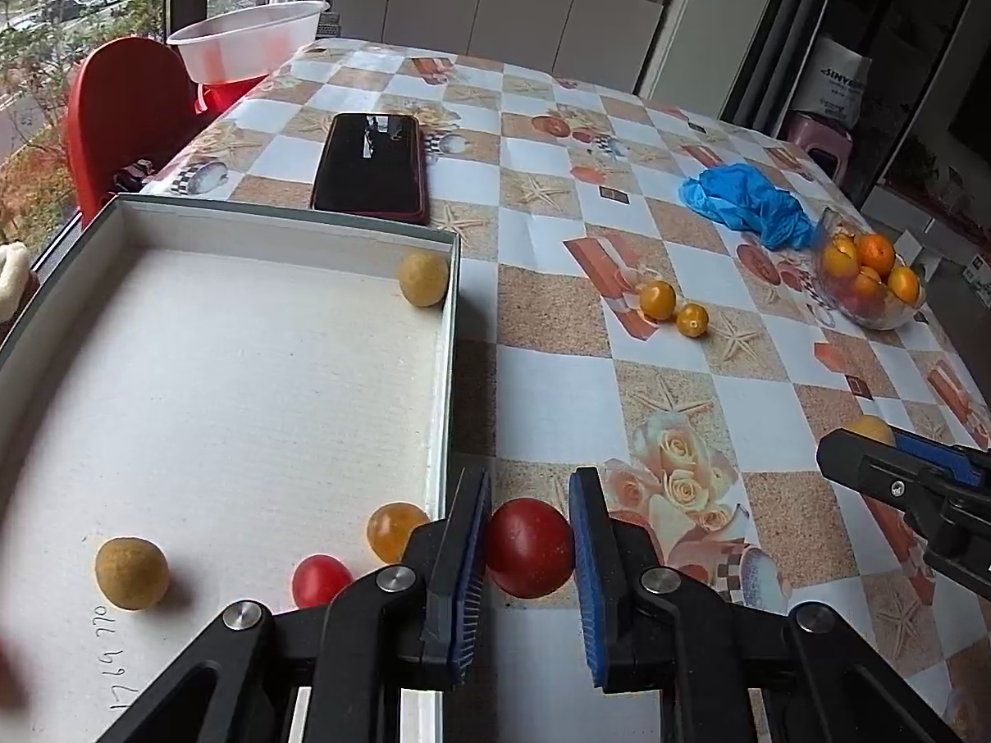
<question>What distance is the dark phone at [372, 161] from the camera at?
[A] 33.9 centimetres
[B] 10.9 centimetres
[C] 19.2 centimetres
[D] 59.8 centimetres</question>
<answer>A</answer>
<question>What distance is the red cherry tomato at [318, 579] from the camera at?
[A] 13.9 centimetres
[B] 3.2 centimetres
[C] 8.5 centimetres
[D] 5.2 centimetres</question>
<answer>A</answer>
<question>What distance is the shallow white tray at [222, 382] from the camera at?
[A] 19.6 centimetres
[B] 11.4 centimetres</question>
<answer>A</answer>
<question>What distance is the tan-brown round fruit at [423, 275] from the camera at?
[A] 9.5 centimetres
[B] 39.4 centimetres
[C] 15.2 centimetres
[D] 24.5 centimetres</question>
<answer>D</answer>
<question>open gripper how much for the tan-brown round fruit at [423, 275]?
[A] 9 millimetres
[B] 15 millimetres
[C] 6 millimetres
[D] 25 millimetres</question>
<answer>D</answer>
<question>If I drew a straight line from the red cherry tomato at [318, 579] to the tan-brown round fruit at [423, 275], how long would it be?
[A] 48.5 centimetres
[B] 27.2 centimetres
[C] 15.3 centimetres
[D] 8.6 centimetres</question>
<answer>C</answer>
